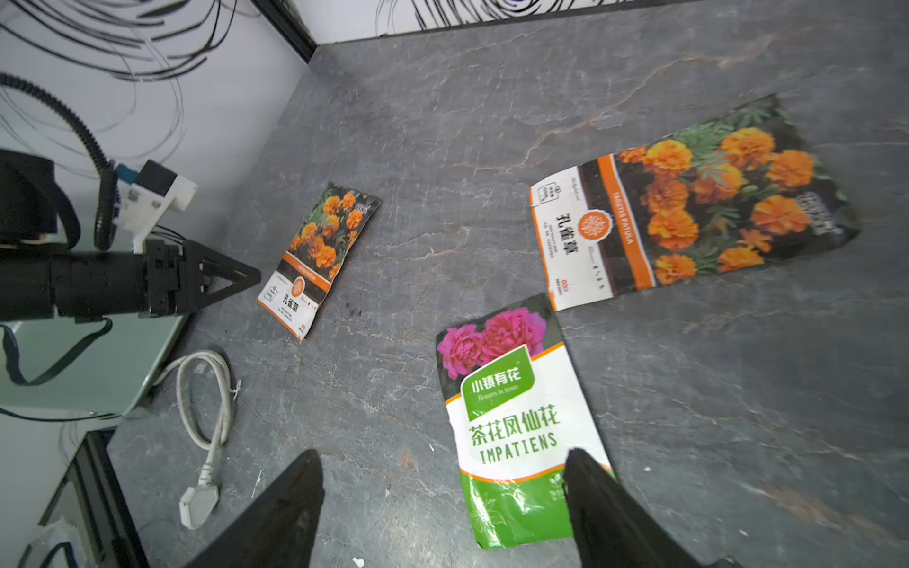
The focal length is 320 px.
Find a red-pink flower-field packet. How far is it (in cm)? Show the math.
Position in the image: (519, 412)
Edges: (456, 446), (587, 405)
Span in pixels = √((587 - 456)² + (446 - 405)²) = 137 px
True span ≈ 10.1 cm
Distance from the camera = focal length × true span / span in pixels = 320 × 10.1 / 137 = 23.6 cm
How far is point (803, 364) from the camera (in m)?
0.178
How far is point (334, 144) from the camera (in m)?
0.453
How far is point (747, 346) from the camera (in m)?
0.191
